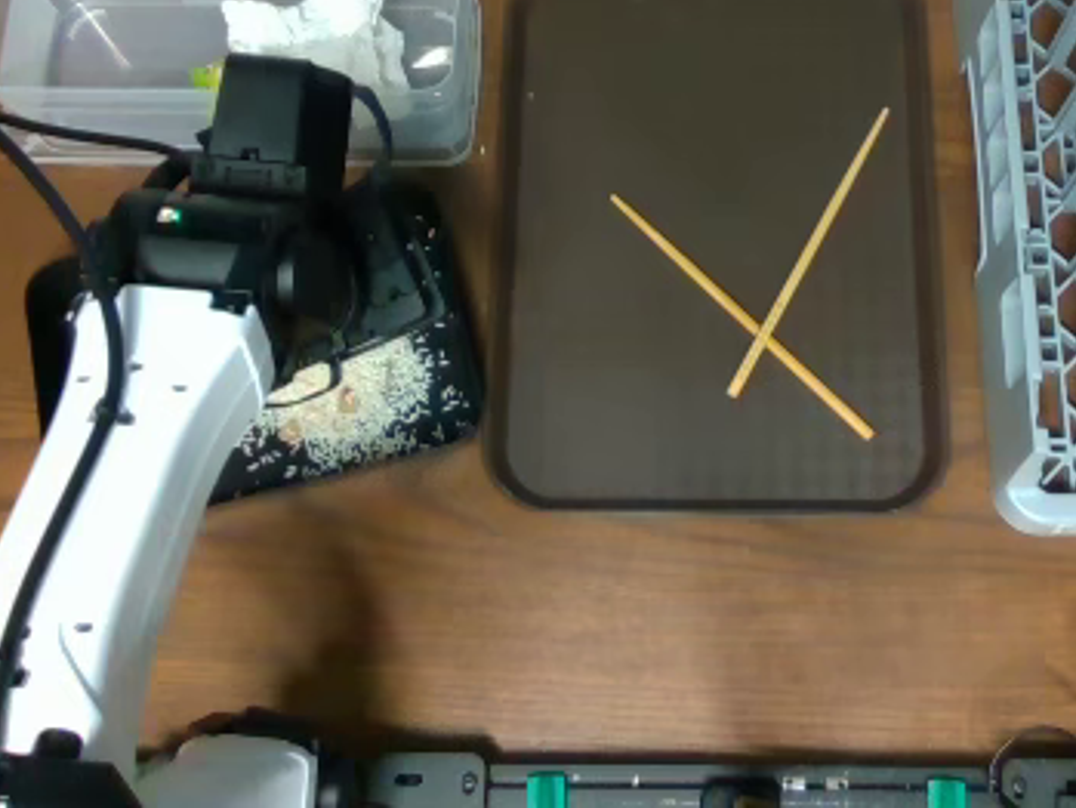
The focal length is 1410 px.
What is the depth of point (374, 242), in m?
0.726
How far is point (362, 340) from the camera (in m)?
0.721
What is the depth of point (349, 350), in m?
0.721
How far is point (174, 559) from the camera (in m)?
0.492
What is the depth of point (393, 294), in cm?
72.3
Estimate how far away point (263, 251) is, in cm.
54.0
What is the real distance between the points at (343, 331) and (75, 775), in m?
0.316
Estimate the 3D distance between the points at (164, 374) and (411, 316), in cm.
22.6
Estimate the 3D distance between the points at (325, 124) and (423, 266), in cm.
12.9
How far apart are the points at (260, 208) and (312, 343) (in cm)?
13.5
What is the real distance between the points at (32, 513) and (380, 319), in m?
0.271
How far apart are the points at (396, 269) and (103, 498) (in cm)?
27.3
